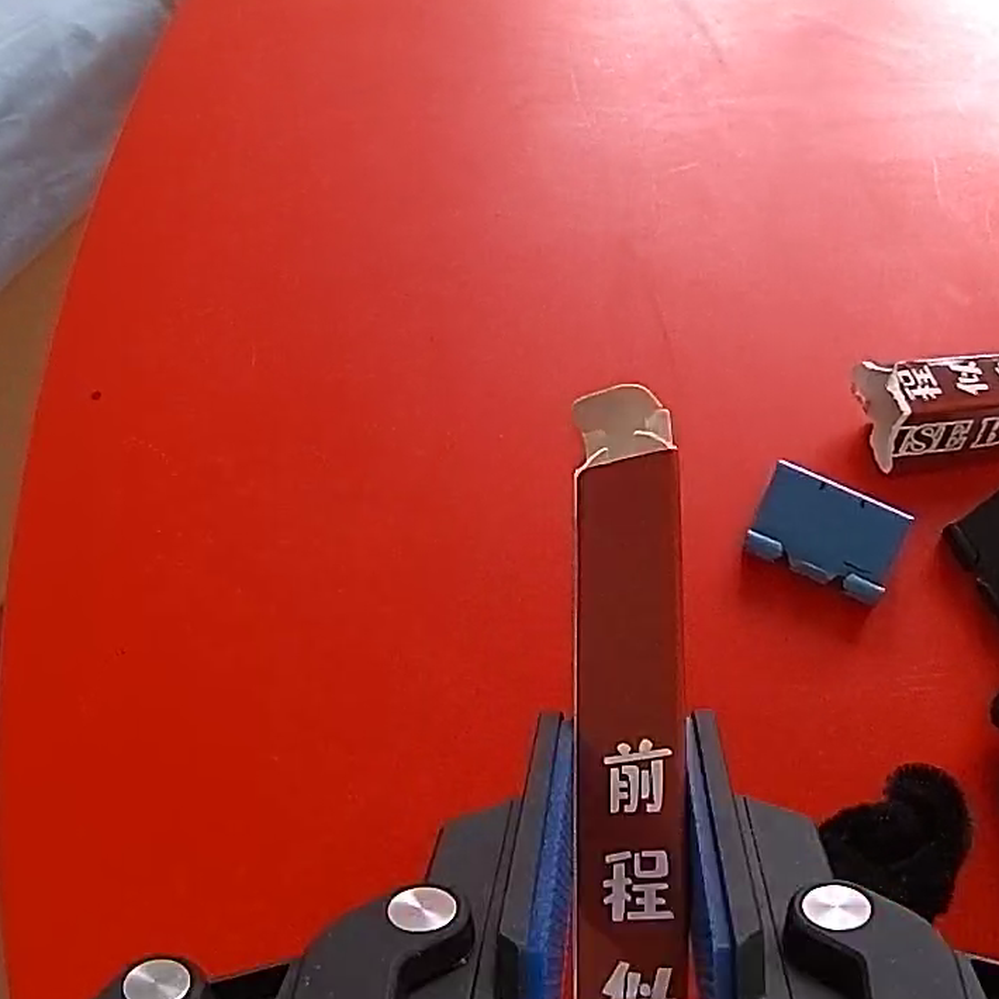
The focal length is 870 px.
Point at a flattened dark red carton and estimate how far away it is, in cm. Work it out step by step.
Position in the image: (628, 650)
Edge pixels: (571, 704), (684, 704)
Apparent size = 684 - 571 = 113 px
Real size ≈ 1.5 cm
Distance from the camera = focal length * real size / apparent size = 870 * 1.5 / 113 = 11.5 cm
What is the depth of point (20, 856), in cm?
14.0
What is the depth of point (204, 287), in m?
0.218
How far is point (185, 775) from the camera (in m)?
0.154
